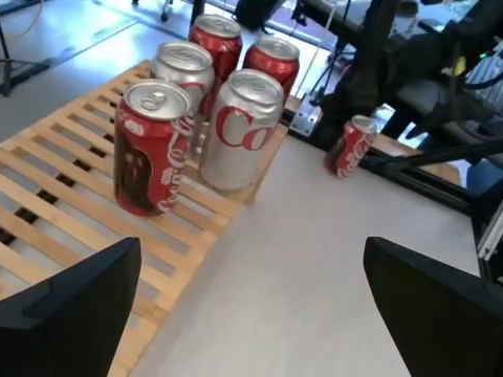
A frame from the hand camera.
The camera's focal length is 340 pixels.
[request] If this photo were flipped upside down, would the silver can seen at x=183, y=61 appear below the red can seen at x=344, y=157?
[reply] Yes.
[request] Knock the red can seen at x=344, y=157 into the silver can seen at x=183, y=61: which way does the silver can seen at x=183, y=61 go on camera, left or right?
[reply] Left.
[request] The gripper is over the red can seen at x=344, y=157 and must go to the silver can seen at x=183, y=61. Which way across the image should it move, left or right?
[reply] Left.
